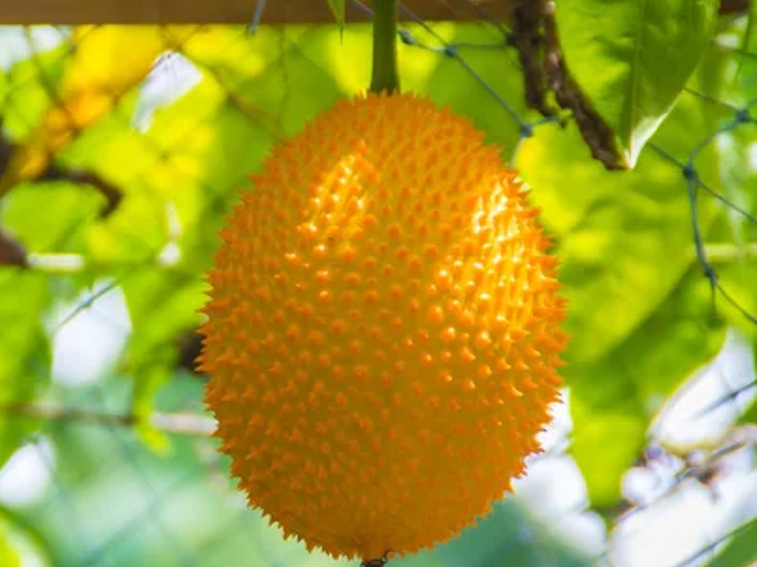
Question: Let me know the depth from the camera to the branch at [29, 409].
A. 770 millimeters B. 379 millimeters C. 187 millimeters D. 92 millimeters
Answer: A

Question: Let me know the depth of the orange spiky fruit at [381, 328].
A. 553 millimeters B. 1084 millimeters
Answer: A

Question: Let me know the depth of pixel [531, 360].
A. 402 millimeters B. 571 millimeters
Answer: B

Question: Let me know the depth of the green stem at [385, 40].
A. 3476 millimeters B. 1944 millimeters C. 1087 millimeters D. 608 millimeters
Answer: D

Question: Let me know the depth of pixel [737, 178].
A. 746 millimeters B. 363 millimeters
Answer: A

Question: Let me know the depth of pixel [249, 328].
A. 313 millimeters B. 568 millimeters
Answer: B

